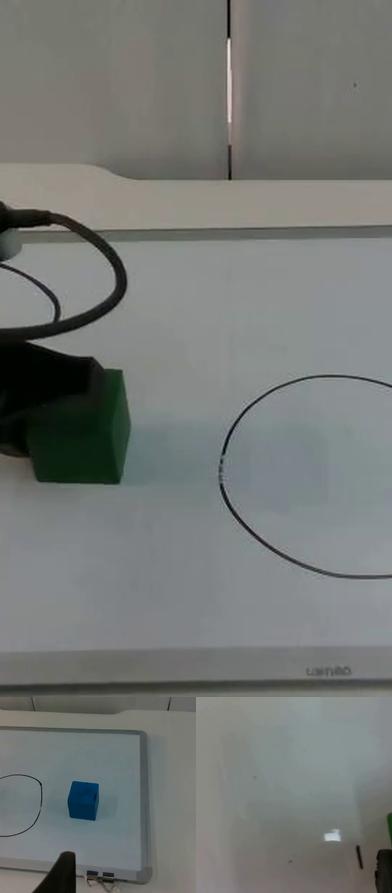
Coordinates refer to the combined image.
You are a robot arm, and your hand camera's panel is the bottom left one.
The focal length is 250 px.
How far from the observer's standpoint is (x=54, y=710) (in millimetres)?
777

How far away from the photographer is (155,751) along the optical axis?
0.60 metres

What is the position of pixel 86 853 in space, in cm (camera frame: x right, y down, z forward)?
(-2.0, 10.0, 41.8)

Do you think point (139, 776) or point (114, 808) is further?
point (139, 776)

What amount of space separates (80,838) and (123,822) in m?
0.09

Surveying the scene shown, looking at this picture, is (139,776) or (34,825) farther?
(139,776)

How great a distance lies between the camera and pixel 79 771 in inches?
21.71

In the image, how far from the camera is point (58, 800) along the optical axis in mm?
497

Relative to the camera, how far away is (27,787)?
52.1cm

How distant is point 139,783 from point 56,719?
1.069ft

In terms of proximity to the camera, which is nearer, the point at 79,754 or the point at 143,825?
the point at 143,825

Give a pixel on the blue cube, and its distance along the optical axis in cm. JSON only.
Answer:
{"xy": [83, 800], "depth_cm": 42.6}

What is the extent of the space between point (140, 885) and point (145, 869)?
26 mm

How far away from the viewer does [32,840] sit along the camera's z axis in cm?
43.7

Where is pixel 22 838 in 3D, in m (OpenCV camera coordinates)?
(-0.135, 0.078, 0.440)

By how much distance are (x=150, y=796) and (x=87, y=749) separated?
0.20 meters

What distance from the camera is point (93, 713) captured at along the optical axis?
71.5 centimetres

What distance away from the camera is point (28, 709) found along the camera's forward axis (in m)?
0.78
